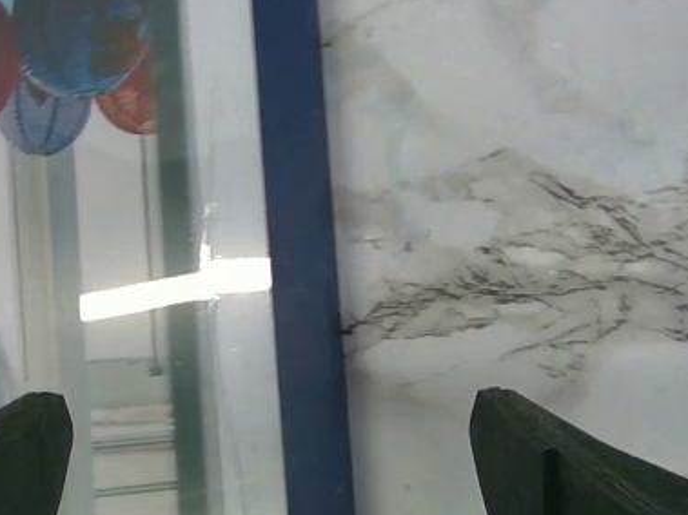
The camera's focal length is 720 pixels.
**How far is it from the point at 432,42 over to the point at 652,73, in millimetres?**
About 73mm.

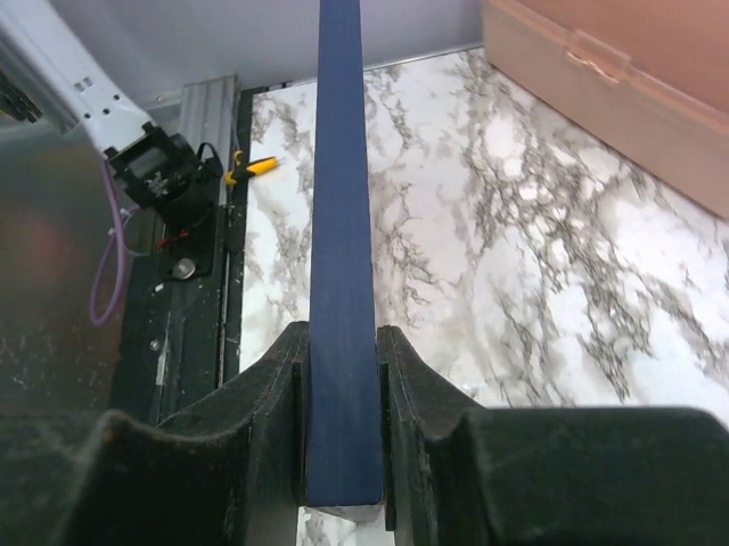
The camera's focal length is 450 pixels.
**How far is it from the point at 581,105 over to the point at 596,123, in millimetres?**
About 29mm.

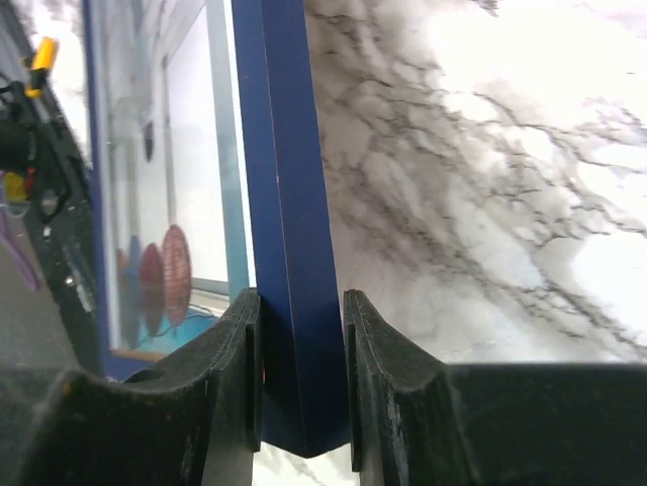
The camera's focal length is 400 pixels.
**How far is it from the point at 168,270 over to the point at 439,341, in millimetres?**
About 173mm.

